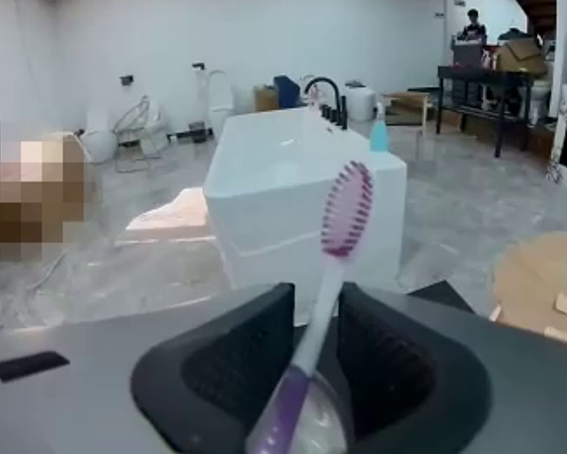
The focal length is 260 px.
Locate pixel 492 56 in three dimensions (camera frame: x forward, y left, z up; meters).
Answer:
(1.938, -2.327, 1.768)

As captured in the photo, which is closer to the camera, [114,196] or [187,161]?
[114,196]

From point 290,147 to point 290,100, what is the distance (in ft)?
6.459

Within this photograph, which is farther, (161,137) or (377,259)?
(161,137)

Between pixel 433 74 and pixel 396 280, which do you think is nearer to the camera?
pixel 396 280

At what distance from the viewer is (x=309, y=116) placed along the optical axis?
71.41 inches

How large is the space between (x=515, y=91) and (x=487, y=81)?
61.0 cm

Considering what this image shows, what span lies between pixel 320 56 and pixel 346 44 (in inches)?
19.52

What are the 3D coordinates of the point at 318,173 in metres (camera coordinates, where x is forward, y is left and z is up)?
(0.939, -0.126, 0.191)

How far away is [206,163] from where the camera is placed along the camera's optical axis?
9.365 feet

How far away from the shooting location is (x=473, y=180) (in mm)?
1779

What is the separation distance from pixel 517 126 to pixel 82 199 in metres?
4.555

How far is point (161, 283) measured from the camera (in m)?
1.385

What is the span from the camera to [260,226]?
961 mm

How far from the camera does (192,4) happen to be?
9.465 ft

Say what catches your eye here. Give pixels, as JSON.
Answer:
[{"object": "pink-headed toothbrush", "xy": [346, 213]}]

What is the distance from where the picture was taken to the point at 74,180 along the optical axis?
2093 mm

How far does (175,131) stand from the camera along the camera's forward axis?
3.905 metres
